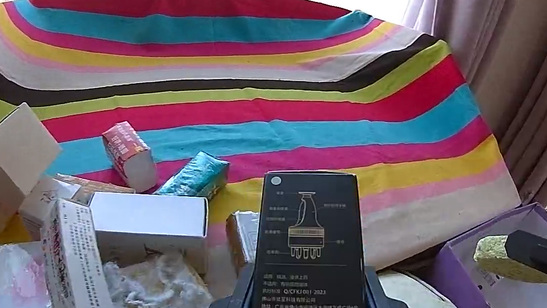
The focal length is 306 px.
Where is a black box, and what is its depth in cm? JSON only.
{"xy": [308, 277], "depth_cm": 9.7}
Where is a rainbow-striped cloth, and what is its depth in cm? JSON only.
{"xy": [213, 90], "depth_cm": 41.7}
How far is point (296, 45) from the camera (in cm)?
63.2
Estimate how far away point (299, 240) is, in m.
0.104
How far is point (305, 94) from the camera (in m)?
0.484
